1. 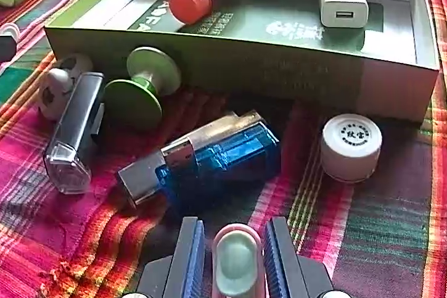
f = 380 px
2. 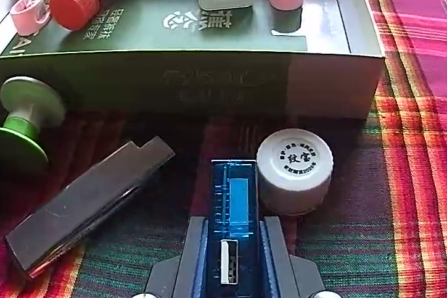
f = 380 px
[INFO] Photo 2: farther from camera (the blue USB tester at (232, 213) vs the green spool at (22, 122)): green spool
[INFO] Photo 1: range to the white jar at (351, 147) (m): 0.154
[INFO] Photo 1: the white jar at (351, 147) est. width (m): 0.026
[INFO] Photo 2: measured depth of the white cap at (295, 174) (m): 0.125
